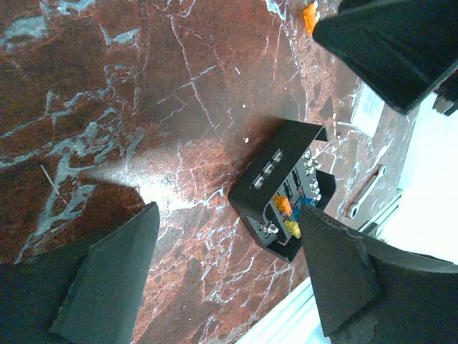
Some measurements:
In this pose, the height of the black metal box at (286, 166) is 3.2cm.
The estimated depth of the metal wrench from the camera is 41.3cm.
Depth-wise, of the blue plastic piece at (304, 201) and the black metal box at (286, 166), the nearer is the black metal box.
